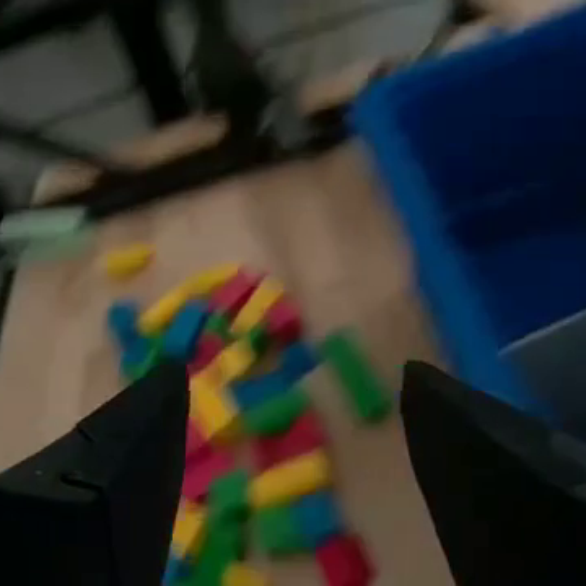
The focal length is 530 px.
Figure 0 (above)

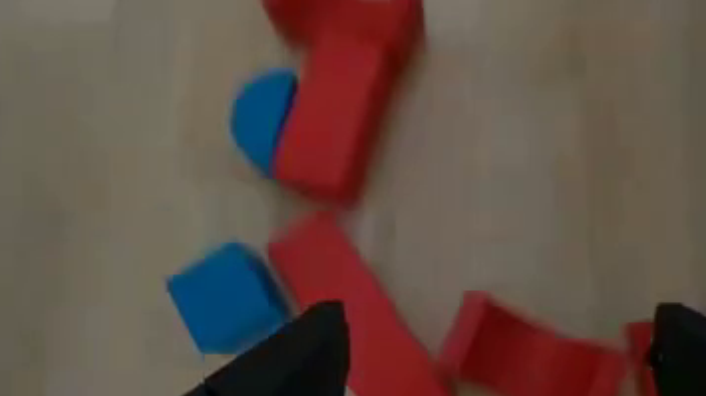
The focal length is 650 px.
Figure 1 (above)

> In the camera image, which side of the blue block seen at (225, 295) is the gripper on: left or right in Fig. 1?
right
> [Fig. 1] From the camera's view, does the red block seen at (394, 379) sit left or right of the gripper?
left
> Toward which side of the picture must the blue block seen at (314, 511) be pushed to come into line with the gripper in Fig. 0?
left
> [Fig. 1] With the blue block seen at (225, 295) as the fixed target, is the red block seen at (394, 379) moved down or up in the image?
up
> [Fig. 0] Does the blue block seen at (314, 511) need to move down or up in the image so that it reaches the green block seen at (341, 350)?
up
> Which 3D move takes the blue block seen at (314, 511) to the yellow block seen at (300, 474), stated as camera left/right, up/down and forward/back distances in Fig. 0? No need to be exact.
left 8 mm, then up 19 mm, then forward 22 mm
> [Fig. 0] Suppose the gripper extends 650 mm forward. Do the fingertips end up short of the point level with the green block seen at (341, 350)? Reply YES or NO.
NO
